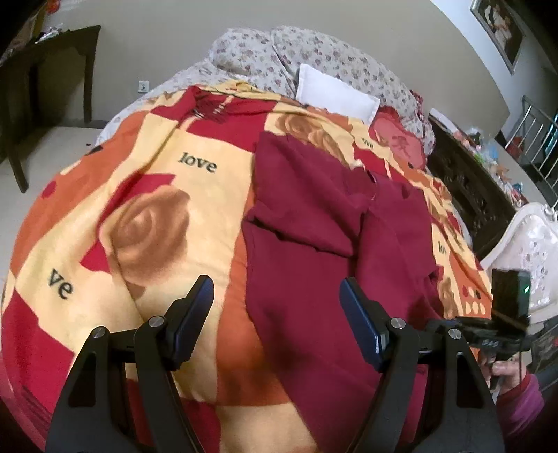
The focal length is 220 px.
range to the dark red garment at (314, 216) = 26.9 centimetres.
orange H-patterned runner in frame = False.
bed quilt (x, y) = (146, 209)
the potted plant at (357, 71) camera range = Not in view.
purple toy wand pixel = Not in the image.
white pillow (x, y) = (335, 94)
